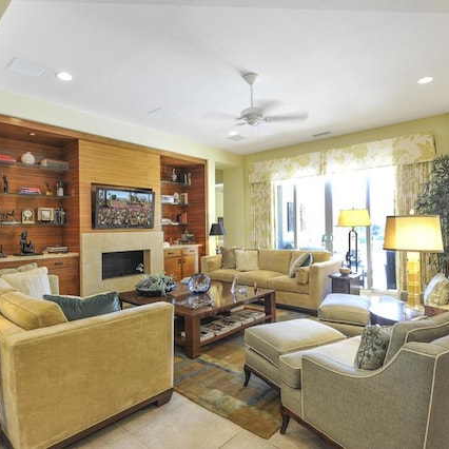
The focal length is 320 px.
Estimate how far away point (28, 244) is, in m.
4.938
